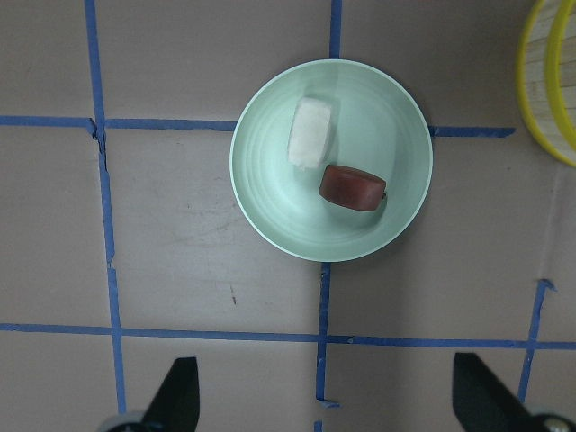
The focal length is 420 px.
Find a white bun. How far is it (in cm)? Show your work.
Position in the image: (313, 132)
Opposite edges: (303, 169), (317, 99)
Span in pixels = √((317 - 303)² + (169 - 99)²) = 71 px
Real span ≈ 6.6 cm
Depth = focal length · real span / span in pixels = 420 · 6.6 / 71 = 39.0 cm
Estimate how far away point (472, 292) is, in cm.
46.7
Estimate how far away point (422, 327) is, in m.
0.478
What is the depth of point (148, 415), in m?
0.112
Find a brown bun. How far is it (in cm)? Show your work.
Position in the image: (352, 187)
Opposite edges: (322, 180), (384, 198)
Span in pixels = √((384 - 322)² + (198 - 180)²) = 65 px
Real span ≈ 6.3 cm
Depth = focal length · real span / span in pixels = 420 · 6.3 / 65 = 40.7 cm
